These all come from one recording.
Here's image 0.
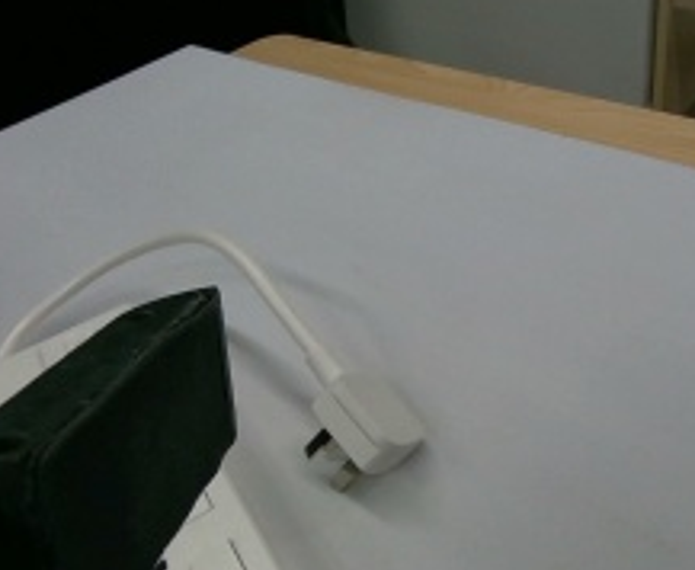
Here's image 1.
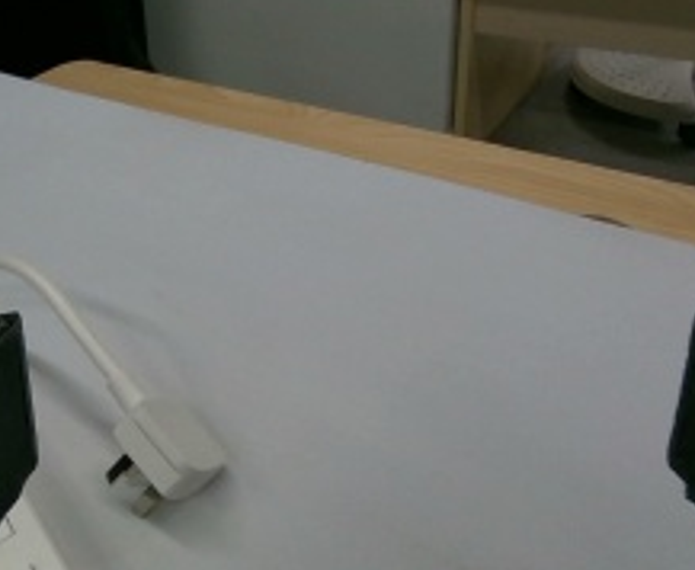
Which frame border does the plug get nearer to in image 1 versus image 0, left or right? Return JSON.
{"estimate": "left"}
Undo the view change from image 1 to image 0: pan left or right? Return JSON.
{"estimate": "right"}
